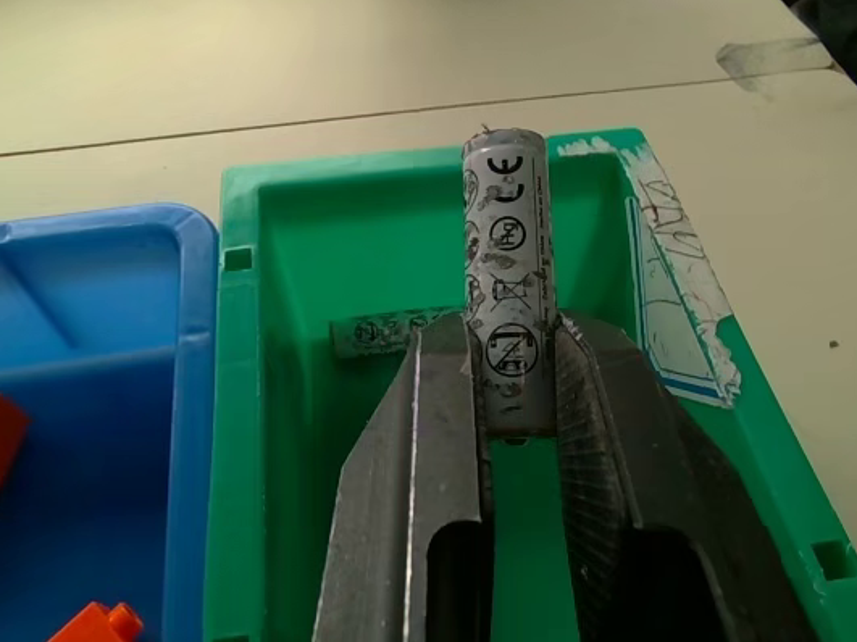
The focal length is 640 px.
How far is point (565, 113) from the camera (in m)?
0.301
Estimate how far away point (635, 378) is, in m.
0.072
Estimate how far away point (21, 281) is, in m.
0.183
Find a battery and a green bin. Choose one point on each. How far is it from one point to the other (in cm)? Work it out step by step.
Battery: pixel (502, 270), depth ≈ 9.4 cm
Green bin: pixel (273, 441), depth ≈ 13.9 cm
Offset in the image plane ≈ 5.6 cm
Depth offset = 13.9 − 9.4 = 4.5 cm
Total distance = √(offset in the image plane² + depth offset²) = √(5.6² + 4.5²) = 7.2 cm
